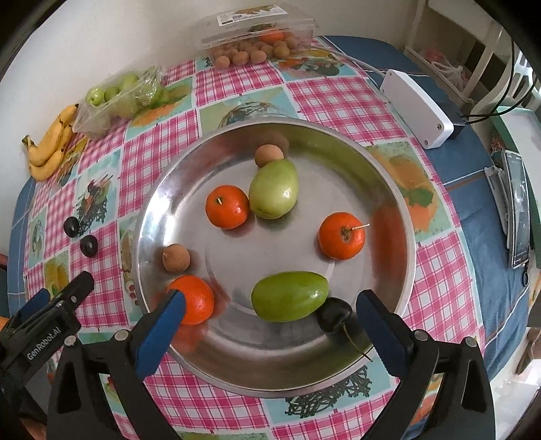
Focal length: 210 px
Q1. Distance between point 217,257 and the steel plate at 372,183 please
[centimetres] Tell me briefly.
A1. Approximately 15.1 centimetres.

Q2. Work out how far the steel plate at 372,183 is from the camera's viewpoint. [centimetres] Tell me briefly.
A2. Roughly 16.1 centimetres.

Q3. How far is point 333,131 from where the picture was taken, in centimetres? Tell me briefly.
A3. Looks like 16.6 centimetres.

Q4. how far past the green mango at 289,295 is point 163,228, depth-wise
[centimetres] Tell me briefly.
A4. Point 163,228 sits 4.1 centimetres further back.

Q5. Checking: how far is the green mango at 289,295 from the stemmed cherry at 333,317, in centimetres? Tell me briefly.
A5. Somewhere around 3.9 centimetres.

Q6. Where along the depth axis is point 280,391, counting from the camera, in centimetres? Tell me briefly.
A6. Maybe 11.6 centimetres.

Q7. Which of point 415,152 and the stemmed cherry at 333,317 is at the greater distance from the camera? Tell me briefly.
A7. Point 415,152 is the farther one.

